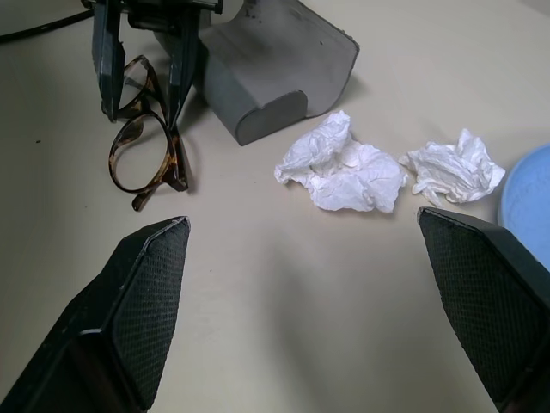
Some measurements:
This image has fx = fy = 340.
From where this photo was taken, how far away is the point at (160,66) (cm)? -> 27.5
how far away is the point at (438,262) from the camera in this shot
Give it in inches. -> 3.6
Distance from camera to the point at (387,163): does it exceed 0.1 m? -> yep
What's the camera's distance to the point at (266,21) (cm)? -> 28.8
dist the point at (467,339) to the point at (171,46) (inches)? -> 9.6
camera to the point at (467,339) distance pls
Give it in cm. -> 7.7
